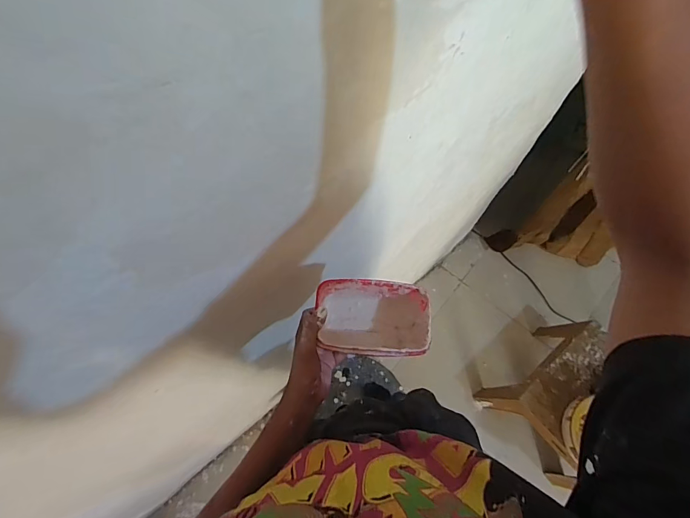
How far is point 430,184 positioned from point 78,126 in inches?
27.81

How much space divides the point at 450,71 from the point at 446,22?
87 millimetres

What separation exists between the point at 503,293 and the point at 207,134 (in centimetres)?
199.8

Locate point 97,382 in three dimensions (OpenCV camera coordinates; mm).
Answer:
(-292, 146, 463)

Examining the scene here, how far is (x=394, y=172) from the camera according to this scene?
0.613m

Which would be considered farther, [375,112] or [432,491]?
[375,112]

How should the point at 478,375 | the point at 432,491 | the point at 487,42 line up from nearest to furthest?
1. the point at 432,491
2. the point at 487,42
3. the point at 478,375

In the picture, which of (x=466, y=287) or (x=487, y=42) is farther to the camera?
(x=466, y=287)

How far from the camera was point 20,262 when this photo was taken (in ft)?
0.843

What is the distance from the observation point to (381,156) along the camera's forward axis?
21.09 inches

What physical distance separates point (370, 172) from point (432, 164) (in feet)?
0.745

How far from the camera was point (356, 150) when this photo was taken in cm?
47.6

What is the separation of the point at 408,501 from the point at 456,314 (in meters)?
1.826

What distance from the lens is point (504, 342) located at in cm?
195.5

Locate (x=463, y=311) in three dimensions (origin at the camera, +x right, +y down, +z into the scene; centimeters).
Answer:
(61.5, 27.2, 203.4)

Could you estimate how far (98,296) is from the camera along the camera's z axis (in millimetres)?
335

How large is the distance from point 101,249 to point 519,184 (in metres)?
1.926

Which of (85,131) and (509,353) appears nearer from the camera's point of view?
(85,131)

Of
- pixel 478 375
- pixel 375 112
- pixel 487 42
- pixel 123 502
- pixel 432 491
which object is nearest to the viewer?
pixel 432 491

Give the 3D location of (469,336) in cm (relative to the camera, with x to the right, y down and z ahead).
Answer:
(63.5, 39.5, 198.9)

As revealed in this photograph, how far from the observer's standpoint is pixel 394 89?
1.401ft

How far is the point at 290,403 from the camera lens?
0.508m

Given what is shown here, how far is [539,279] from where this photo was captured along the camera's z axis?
6.559 feet
